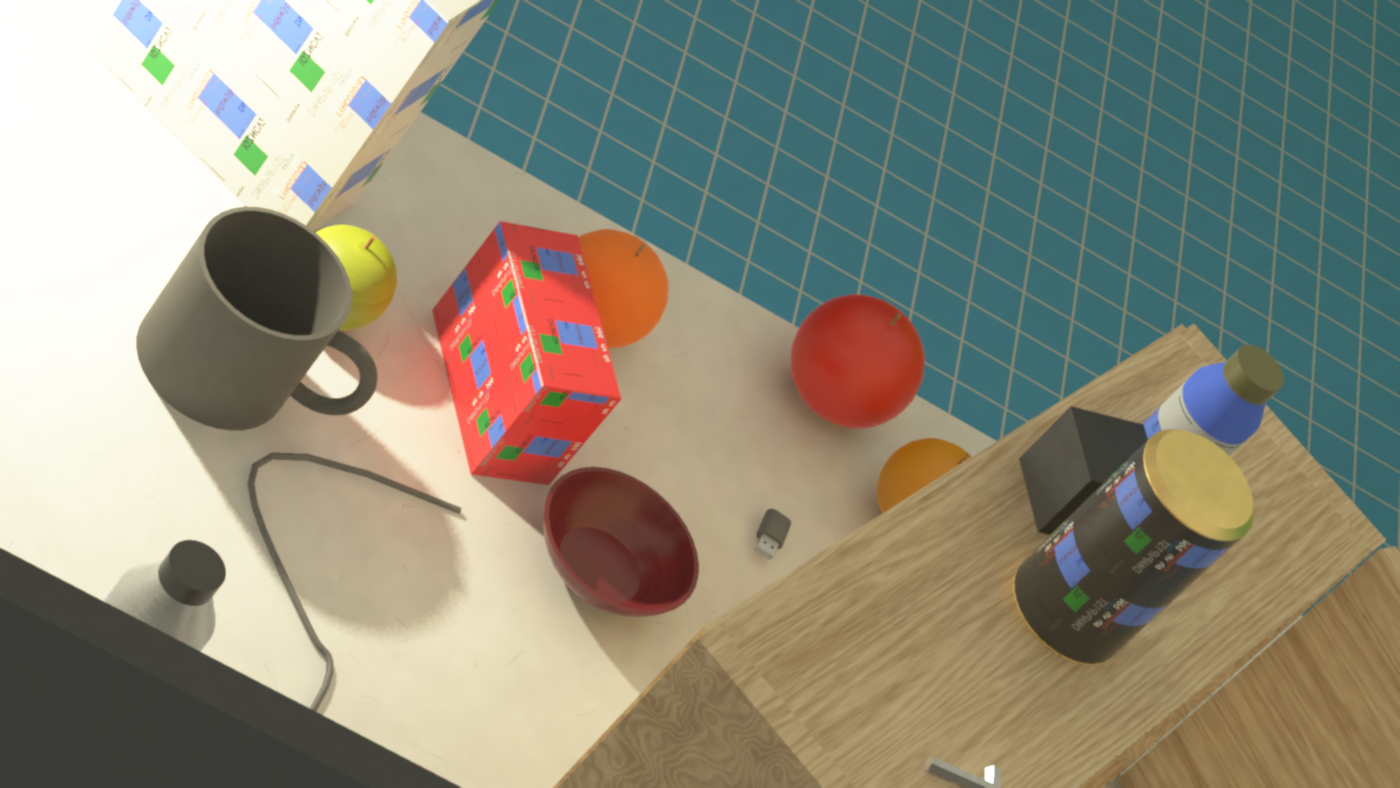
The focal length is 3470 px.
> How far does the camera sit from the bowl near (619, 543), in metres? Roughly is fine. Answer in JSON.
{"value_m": 2.0}
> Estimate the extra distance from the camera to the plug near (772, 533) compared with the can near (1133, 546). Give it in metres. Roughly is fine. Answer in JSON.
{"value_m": 0.4}
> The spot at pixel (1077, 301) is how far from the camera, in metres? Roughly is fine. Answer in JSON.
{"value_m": 3.5}
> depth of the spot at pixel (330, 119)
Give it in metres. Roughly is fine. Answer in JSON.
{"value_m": 2.0}
